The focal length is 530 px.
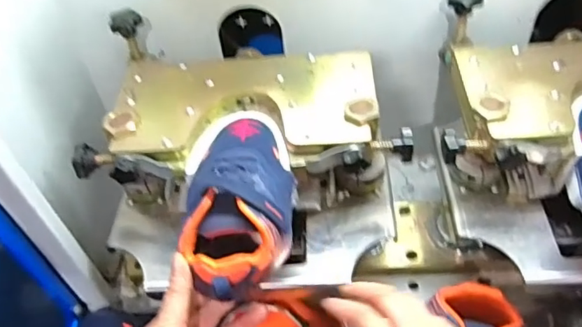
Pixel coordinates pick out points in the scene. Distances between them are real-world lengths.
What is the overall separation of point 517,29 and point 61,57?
1.771ft

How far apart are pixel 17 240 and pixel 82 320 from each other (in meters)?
0.155

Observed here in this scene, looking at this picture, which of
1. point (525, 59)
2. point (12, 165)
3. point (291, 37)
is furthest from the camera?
point (291, 37)

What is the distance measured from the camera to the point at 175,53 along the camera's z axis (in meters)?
0.666

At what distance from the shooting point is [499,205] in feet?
1.890

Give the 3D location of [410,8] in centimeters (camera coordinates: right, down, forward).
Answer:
(14.4, -18.7, 63.5)

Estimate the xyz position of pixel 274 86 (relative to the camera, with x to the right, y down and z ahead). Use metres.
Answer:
(-0.018, -0.084, 0.579)

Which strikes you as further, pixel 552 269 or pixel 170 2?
pixel 170 2

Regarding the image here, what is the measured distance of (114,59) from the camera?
72.3 centimetres

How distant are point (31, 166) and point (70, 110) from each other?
0.418ft

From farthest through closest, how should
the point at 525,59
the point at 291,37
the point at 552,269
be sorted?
the point at 291,37 → the point at 525,59 → the point at 552,269

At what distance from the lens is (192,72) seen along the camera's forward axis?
2.032 ft

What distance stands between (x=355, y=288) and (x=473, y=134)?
21.5 cm

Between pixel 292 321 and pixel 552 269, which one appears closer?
pixel 552 269

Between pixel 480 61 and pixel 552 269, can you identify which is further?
pixel 480 61

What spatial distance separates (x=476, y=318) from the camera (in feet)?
1.894

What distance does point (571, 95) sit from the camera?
54.3cm

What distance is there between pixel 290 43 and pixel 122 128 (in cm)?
23.4

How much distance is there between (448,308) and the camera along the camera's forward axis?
572mm

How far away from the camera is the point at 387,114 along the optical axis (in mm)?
746

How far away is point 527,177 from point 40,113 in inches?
20.76

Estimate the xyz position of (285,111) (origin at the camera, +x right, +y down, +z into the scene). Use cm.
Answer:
(-0.6, -5.4, 55.2)

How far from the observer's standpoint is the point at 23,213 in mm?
505
